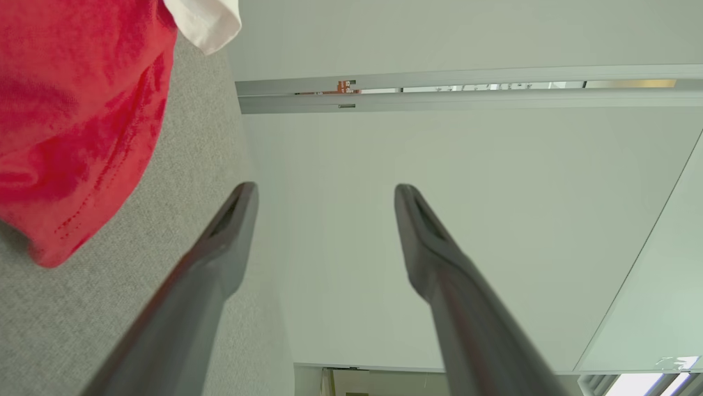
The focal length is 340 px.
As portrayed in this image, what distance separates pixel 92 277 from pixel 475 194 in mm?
780

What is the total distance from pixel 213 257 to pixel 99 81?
0.101 metres

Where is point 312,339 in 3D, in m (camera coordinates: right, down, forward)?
(-0.128, 0.460, 1.122)

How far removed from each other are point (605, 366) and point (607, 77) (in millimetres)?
958

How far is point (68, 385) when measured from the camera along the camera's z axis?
0.145 meters

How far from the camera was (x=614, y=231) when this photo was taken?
2.871 ft

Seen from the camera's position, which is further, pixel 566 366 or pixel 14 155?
pixel 566 366

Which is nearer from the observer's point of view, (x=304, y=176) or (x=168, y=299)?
(x=168, y=299)

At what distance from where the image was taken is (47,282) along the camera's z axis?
0.435 feet

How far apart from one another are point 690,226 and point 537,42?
2.058ft

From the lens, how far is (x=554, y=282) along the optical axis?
3.171 feet

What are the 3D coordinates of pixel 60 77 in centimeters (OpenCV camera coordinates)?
(-10.5, -4.4, 10.8)

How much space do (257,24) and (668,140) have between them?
2.871 ft

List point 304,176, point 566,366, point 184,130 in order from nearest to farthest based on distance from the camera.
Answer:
1. point 184,130
2. point 304,176
3. point 566,366

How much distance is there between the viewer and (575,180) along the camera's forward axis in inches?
31.42

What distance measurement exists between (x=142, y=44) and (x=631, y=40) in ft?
2.680

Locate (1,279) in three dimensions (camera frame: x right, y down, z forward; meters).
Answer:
(-0.133, 0.032, 0.114)

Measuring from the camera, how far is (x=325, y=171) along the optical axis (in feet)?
2.563

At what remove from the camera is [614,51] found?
64.9 centimetres

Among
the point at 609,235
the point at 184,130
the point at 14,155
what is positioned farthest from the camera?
the point at 609,235

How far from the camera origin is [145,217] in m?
0.195

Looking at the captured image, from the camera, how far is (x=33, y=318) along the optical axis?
127 millimetres
